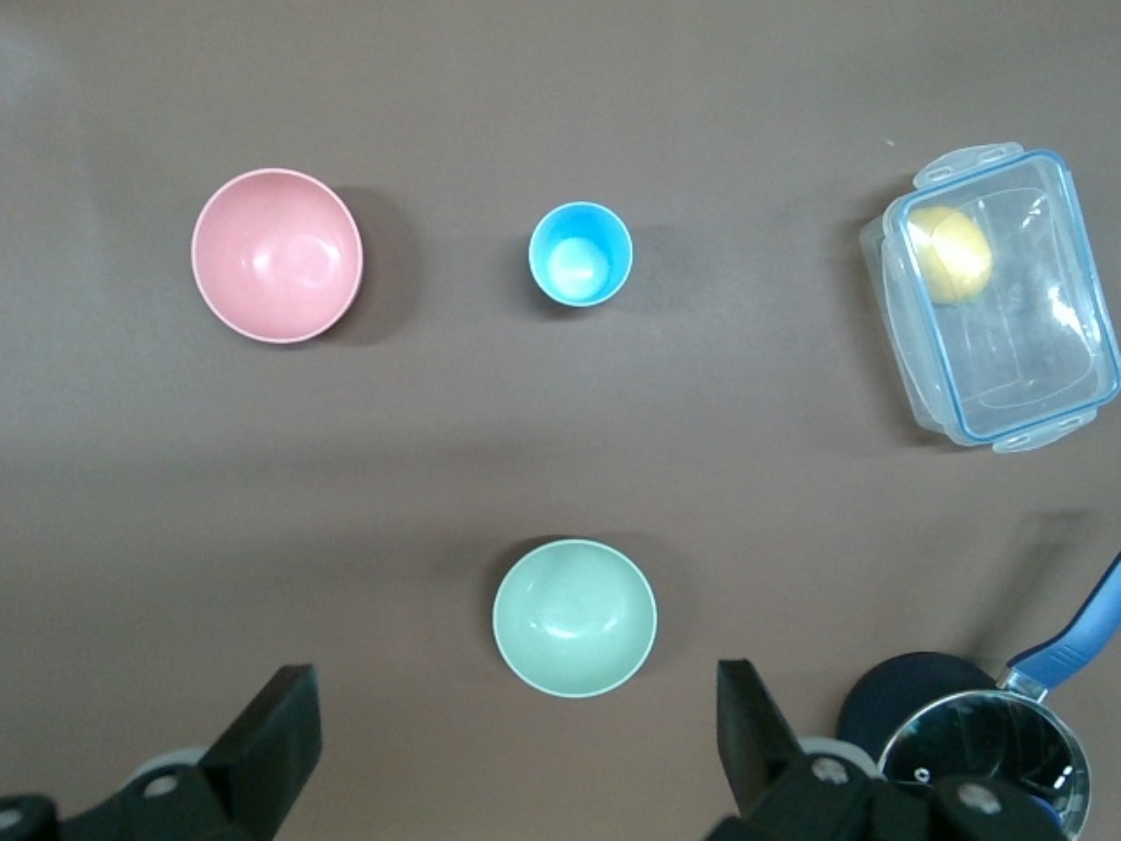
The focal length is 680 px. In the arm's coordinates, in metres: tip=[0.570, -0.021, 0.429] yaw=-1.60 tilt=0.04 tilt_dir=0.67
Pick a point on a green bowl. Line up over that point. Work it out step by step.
Green bowl: pixel (573, 603)
Going straight down, the gripper lands at: (561, 450)
Offset right in the image: about 0.009 m
Offset up in the image: about -0.136 m
Image right, in the arm's axes = (cos(yaw), sin(yaw)) = (cos(-1.60), sin(-1.60)) = (-0.029, -1.000)
Image up, in the arm's axes = (-sin(yaw), cos(yaw)) = (1.000, -0.029)
Move = offset right * image right + offset up * image up = 0.009 * (-0.029, -1.000) + (-0.136) * (1.000, -0.029) = (-0.136, -0.005) m
Target = tip + move = (0.570, -0.021) + (-0.136, -0.005) = (0.434, -0.026) m
Length of the move = sqrt((-0.136)^2 + (-0.005)^2) = 0.136 m
Lined up to begin with (within 0.02 m)? 0.136 >= 0.02, so no
